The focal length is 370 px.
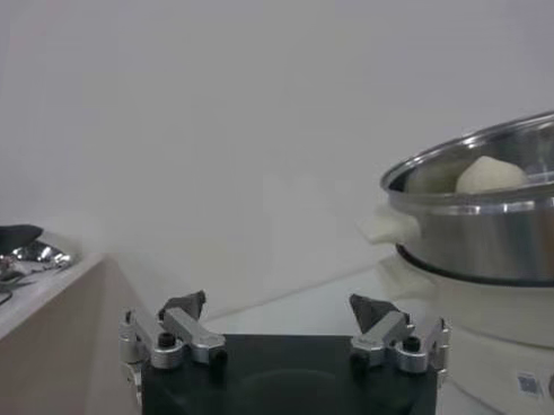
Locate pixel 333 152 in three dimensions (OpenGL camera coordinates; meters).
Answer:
(0.099, 0.097, -0.664)

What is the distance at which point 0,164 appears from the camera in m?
0.66

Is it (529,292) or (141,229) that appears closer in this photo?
(529,292)

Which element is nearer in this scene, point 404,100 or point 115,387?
point 404,100

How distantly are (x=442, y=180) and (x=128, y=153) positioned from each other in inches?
20.44

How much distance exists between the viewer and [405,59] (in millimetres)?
630

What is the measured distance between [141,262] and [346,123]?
18.23 inches

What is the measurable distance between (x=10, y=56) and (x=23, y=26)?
0.187ft

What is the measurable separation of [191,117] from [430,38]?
425 mm

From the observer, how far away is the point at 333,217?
27.18 inches

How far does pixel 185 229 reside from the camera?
2.279 feet

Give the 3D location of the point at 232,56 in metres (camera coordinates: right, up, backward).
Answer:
(-0.076, 0.257, -0.631)

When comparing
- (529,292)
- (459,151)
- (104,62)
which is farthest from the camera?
(104,62)

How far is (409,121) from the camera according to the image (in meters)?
0.65

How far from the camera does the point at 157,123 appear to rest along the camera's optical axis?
65.3 centimetres

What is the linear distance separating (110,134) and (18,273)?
0.29m

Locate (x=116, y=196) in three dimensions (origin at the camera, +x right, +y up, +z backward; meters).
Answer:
(-0.299, 0.020, -0.680)

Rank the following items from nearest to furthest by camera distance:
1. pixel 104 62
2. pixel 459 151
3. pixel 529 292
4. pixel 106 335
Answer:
pixel 529 292 < pixel 459 151 < pixel 104 62 < pixel 106 335

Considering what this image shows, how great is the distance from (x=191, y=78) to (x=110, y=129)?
17.3 centimetres

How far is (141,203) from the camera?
683mm

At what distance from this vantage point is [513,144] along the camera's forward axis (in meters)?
0.47

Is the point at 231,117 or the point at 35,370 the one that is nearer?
the point at 231,117

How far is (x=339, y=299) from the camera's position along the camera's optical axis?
63.8 centimetres
